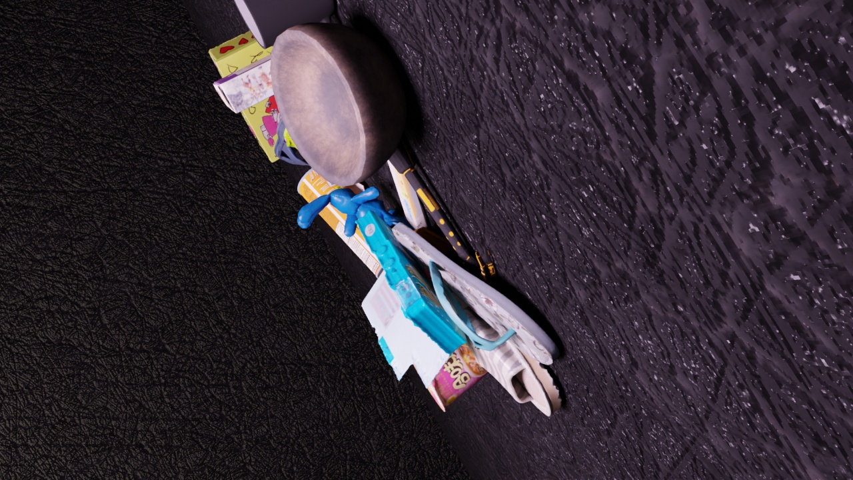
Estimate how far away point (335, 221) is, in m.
1.021
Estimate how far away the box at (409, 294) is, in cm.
78.9
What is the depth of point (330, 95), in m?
0.586
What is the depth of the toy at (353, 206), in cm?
91.3
